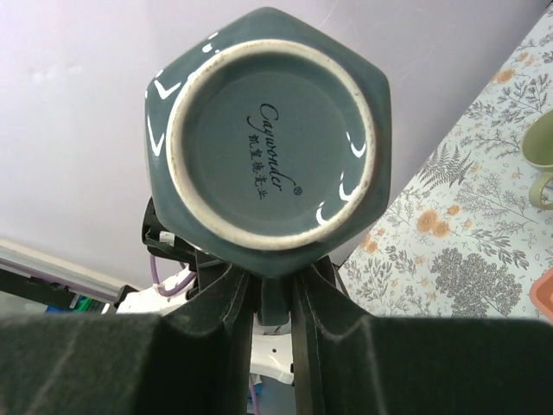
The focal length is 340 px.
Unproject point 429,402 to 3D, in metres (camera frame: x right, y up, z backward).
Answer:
(0.013, -0.017, -0.029)

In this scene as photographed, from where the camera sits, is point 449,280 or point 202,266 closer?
point 202,266

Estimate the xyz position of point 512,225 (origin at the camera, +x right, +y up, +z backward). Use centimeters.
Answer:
(33.7, -2.0, -48.0)

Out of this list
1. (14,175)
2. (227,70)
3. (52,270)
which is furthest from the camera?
(52,270)

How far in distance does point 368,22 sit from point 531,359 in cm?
70.6

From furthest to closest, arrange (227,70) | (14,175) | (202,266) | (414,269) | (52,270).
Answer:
1. (52,270)
2. (14,175)
3. (414,269)
4. (202,266)
5. (227,70)

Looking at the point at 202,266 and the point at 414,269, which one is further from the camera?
the point at 414,269

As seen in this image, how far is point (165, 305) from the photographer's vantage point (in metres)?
0.41

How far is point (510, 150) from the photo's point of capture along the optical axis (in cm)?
53.8

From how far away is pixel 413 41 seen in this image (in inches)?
25.35

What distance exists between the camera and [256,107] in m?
0.07

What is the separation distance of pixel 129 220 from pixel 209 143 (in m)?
0.74

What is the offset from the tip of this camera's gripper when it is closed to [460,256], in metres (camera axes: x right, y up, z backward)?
(0.292, -0.052, -0.385)

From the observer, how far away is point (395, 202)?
0.73 meters

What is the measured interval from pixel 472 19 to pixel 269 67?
2.484 feet

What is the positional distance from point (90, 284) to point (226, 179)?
0.82 m

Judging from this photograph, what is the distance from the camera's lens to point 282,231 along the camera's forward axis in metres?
0.07

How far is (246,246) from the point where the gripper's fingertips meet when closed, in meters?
0.08

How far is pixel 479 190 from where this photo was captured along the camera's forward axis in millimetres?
556

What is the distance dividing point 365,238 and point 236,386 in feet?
2.41

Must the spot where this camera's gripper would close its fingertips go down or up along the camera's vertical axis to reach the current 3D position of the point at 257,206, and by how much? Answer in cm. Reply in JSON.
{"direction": "up", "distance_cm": 2.0}

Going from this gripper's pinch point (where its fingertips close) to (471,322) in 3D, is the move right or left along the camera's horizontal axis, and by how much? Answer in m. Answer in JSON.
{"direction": "right", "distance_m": 0.021}

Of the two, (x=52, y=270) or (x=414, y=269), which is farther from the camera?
(x=52, y=270)

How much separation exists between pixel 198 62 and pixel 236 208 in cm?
3.2

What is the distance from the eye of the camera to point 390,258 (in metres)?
0.67

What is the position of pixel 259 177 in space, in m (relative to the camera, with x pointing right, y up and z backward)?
(-0.004, 0.007, -0.075)

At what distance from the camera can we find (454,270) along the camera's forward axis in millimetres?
532
